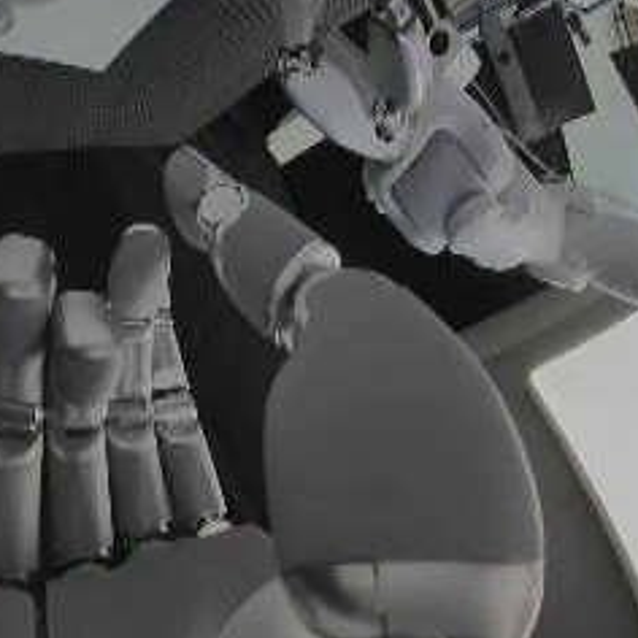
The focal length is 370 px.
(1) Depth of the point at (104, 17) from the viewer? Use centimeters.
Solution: 22.2 centimeters
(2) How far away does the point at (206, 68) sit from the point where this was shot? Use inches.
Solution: 18.3 inches
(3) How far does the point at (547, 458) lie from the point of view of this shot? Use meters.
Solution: 1.777 meters
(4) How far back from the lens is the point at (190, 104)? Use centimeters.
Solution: 55.3 centimeters
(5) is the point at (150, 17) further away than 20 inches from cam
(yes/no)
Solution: No
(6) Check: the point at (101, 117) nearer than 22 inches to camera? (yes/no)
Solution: Yes
